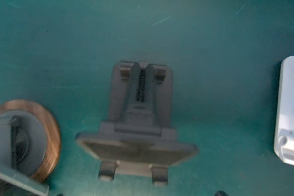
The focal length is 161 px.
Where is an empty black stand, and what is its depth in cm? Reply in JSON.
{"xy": [137, 137], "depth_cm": 8.7}
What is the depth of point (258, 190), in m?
0.18
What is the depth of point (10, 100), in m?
0.19
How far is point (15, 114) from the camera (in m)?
0.18
